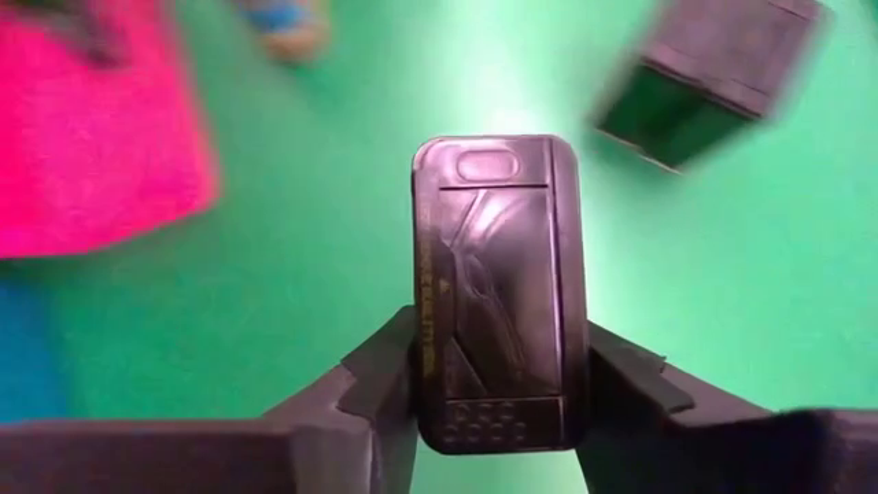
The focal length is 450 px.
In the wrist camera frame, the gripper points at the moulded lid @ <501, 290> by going up.
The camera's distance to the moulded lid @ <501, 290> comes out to 8.2 cm.
